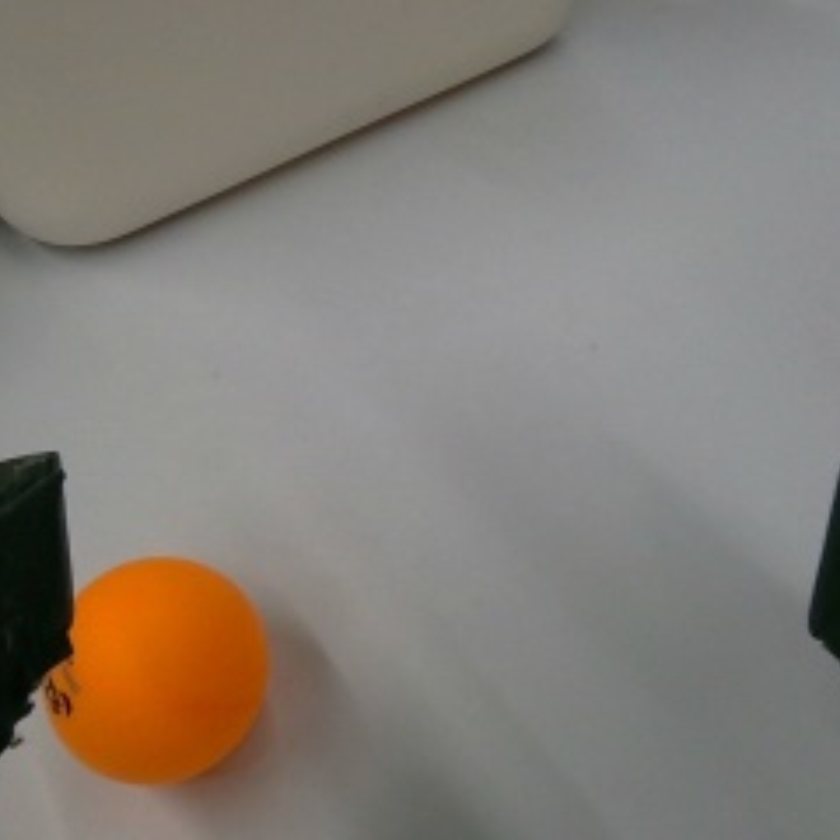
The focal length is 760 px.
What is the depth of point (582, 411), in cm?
19.5
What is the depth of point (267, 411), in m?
0.206
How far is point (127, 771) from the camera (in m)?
0.129
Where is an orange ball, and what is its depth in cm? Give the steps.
Pixel: (155, 694)
Opposite edges: (123, 777), (201, 563)
Size in pixels = √((201 - 123)² + (777 - 563)²) = 228 px
Physical size ≈ 3.8 cm
Depth = focal length · physical size / size in pixels = 760 · 3.8 / 228 = 12.7 cm
